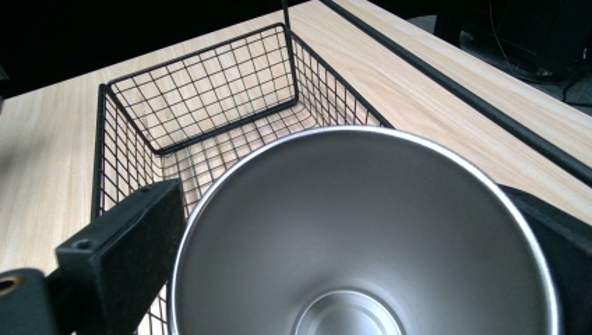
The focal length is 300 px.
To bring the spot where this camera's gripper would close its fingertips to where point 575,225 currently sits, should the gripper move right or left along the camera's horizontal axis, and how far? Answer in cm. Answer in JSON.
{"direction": "right", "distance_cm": 4.5}

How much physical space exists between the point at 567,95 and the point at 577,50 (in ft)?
0.541

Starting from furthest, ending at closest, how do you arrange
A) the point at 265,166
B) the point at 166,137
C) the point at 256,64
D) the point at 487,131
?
1. the point at 256,64
2. the point at 166,137
3. the point at 487,131
4. the point at 265,166

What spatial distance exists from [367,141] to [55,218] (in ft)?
0.905

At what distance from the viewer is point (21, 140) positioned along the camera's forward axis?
0.325 metres

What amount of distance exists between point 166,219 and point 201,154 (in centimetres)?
20.7

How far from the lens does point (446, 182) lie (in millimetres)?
81

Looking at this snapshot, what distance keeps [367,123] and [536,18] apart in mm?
1344

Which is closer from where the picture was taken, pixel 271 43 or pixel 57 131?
pixel 57 131

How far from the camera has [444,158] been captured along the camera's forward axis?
3.06 inches

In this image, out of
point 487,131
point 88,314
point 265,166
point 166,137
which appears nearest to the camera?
point 88,314

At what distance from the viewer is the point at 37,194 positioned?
26.6cm

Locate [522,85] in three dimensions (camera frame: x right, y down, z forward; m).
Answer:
(0.208, -0.075, 0.275)

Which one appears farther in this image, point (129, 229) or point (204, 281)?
point (204, 281)

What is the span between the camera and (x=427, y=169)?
0.241 ft

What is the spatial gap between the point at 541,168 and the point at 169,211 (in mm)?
249

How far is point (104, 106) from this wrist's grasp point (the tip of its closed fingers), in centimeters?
16.5

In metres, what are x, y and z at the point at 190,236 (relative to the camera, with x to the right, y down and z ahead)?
(-0.023, 0.015, 0.067)

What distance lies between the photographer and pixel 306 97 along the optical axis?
0.307m

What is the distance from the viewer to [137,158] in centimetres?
27.9

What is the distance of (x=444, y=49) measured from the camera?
33.0 cm

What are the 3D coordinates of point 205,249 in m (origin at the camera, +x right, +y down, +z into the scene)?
(-0.021, 0.019, 0.070)

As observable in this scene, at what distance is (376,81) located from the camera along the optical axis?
307 millimetres

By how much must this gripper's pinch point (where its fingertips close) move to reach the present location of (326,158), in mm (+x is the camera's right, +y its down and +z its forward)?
(0, -9, -21)

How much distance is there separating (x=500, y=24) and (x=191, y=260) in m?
1.605

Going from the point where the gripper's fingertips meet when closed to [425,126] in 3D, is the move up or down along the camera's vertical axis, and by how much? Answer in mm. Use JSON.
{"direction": "up", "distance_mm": 41}

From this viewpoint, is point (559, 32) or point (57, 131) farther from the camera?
point (559, 32)
